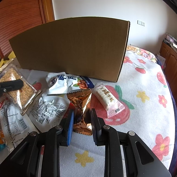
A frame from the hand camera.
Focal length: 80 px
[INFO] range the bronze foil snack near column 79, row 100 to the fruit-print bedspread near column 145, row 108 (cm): 12
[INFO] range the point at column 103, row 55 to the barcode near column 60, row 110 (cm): 11
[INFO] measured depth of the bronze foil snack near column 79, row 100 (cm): 11
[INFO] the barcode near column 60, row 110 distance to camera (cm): 12
